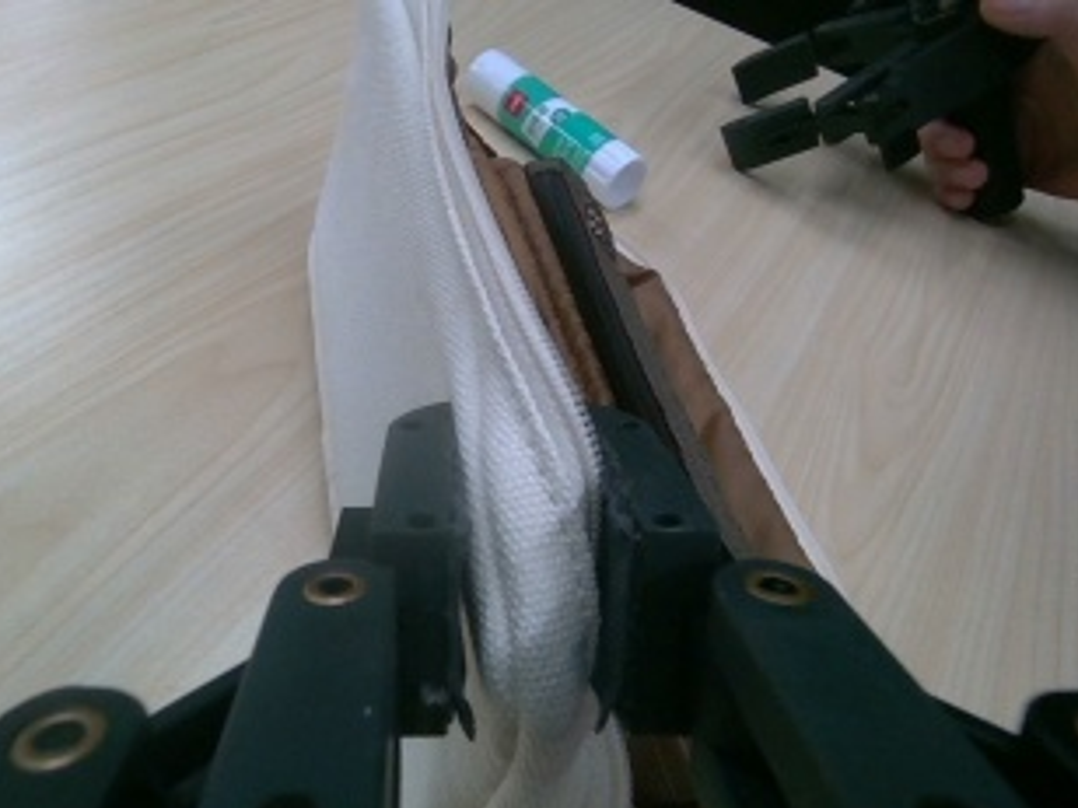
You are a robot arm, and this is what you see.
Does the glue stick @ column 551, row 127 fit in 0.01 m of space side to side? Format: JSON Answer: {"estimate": false}
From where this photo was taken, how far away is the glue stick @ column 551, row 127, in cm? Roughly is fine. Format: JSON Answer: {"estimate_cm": 33}
